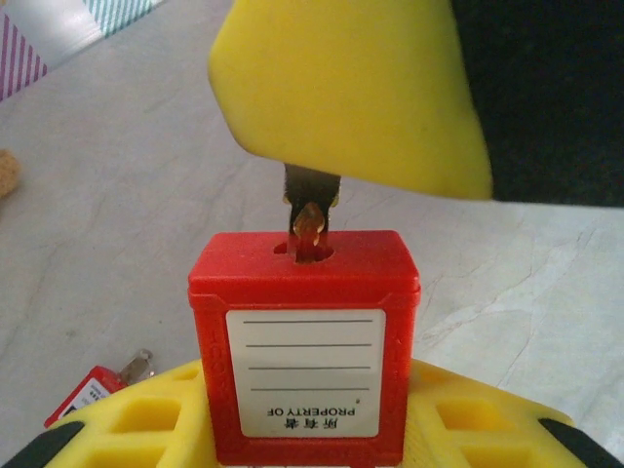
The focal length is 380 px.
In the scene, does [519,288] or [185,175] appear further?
[185,175]

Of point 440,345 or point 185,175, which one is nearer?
point 440,345

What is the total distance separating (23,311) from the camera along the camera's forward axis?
1.016ft

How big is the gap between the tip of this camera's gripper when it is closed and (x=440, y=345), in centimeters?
19.1

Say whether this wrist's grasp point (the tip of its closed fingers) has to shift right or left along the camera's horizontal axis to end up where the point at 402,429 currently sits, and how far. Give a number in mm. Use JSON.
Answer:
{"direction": "right", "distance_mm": 17}

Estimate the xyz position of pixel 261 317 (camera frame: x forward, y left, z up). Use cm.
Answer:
(6.3, 0.7, -1.3)

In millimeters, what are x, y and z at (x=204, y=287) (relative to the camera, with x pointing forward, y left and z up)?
(62, 16, -8)

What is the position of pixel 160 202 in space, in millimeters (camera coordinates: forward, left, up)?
(354, 135, 31)

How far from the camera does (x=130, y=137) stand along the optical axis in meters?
0.41

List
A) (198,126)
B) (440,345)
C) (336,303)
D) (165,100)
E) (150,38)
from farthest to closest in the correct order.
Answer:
(150,38) → (165,100) → (198,126) → (440,345) → (336,303)

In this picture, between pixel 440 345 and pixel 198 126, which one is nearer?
pixel 440 345

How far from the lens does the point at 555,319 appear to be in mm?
256

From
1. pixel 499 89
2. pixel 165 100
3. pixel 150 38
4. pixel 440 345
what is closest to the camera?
pixel 499 89

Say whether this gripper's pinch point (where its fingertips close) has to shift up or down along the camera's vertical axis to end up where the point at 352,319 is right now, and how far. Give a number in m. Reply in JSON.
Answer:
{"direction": "up", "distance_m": 0.022}

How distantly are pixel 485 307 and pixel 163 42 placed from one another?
0.50 metres

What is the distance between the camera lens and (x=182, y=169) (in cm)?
37.4

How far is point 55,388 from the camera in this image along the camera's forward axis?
0.894 ft

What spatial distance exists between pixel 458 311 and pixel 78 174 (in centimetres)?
37.9

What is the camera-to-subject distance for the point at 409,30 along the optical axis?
0.03 metres

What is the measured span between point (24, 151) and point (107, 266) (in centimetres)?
20.7

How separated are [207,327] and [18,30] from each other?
58.2 cm

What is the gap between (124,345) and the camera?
0.932 ft

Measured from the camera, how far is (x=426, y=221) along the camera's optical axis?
0.31m

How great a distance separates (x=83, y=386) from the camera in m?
0.25

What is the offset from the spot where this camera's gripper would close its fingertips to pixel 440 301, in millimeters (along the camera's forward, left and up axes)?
(180, -95, -12)

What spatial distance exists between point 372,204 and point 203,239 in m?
0.15
